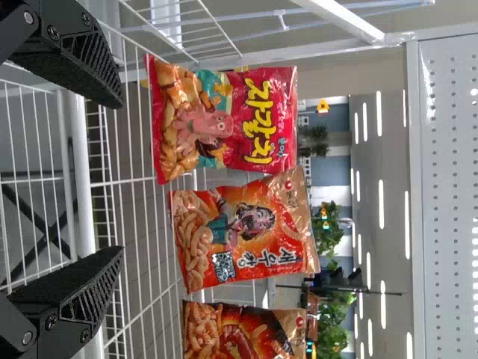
Prompt: From this photo, how wide is the snack bag seen at column 248, row 232? (Unit: centimeters)
Response: 14.6

Prompt: How far does the snack bag seen at column 248, row 232 lie from the point of view of this shot? (Unit: centimeters)
Response: 43.3

Prompt: Please, the length of the snack bag seen at column 248, row 232? (Unit: centimeters)
Response: 20.6

